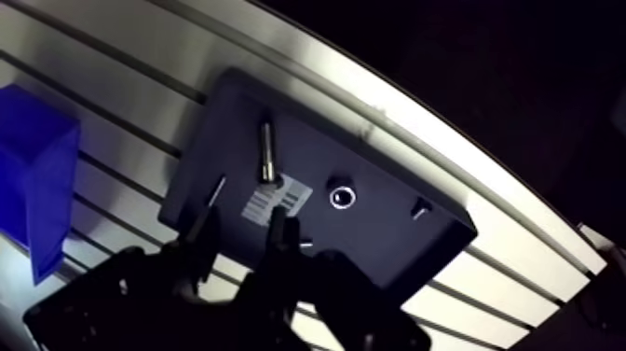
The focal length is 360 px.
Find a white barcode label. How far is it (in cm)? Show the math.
Location: (290, 196)
Opposite edges: (256, 188), (296, 215)
Apparent size = √((296 - 256)² + (215 - 188)²) = 48 px
True size ≈ 3.6 cm
Distance = focal length × true size / apparent size = 360 × 3.6 / 48 = 27.0 cm
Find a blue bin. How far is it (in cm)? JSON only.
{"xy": [40, 133], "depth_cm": 21.1}
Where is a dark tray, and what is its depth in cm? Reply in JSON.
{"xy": [401, 247], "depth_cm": 28.6}
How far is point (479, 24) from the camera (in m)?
0.78
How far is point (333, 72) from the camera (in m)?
0.22
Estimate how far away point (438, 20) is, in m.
0.79
